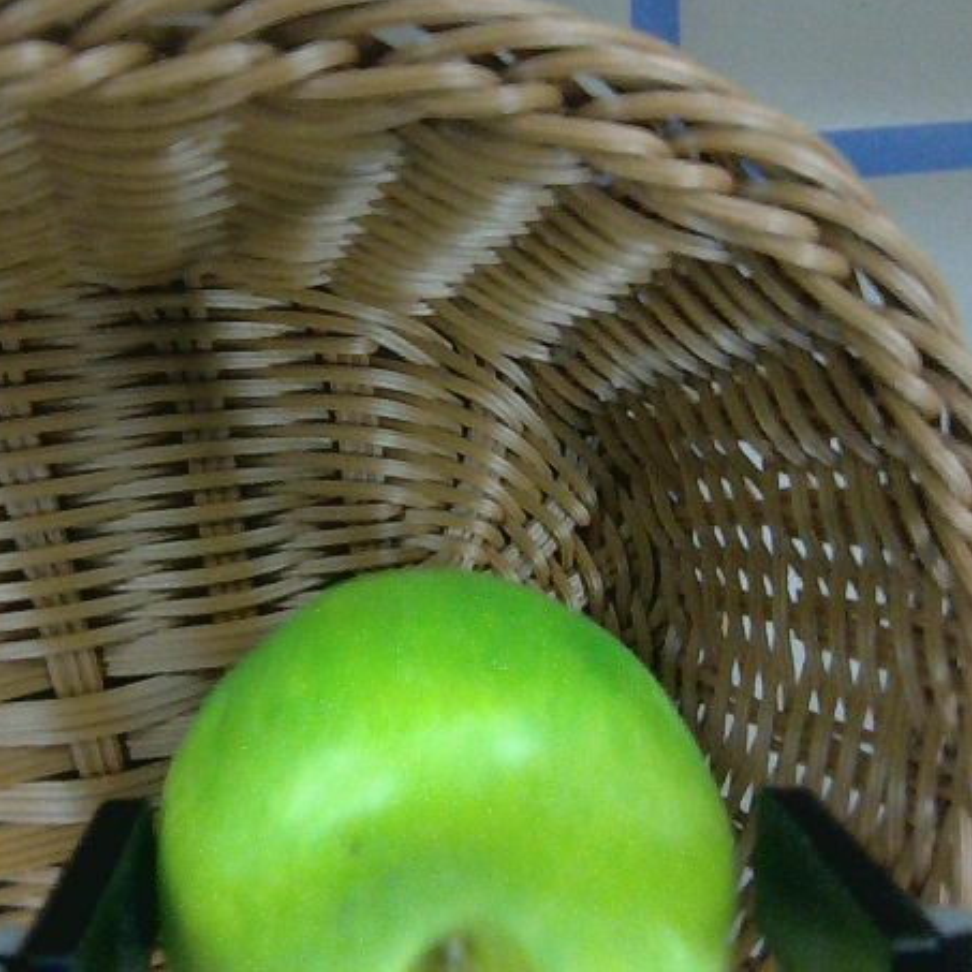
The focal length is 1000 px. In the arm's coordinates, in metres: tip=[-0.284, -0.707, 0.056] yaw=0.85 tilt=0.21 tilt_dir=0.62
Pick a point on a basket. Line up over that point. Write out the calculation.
Basket: at (140, 301)
Where the gripper would land: (449, 816)
Offset right in the picture ≈ -0.045 m
Offset up in the picture ≈ 0.083 m
Picture right, in the arm's axes = (cos(yaw), sin(yaw)) = (cos(0.85), sin(0.85)) = (0.660, 0.751)
Picture up, in the arm's axes = (-sin(yaw), cos(yaw)) = (-0.751, 0.660)
Move = offset right · picture right + offset up · picture up = -0.045 · (0.660, 0.751) + 0.083 · (-0.751, 0.660) = (-0.092, 0.021) m
Goal = tip + move = (-0.284, -0.707) + (-0.092, 0.021) = (-0.376, -0.686) m
Length of the move = √((-0.092)² + 0.021²) = 0.094 m
Lined up to begin with (within 0.02 m)? 0.094 ≥ 0.02, so no
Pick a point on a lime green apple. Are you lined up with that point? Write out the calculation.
Lime green apple: at (440, 777)
Where the gripper would land: (449, 816)
Offset right in the picture ≈ -0.009 m
Offset up in the picture ≈ 0.020 m
Picture right, in the arm's axes = (cos(yaw), sin(yaw)) = (cos(0.85), sin(0.85)) = (0.660, 0.751)
Picture up, in the arm's axes = (-sin(yaw), cos(yaw)) = (-0.751, 0.660)
Move = offset right · picture right + offset up · picture up = -0.009 · (0.660, 0.751) + 0.020 · (-0.751, 0.660) = (-0.021, 0.006) m
Goal = tip + move = (-0.284, -0.707) + (-0.021, 0.006) = (-0.305, -0.701) m
Length of the move = √((-0.021)² + 0.006²) = 0.022 m
Lined up (within 0.02 m)? 0.022 ≥ 0.02, so no
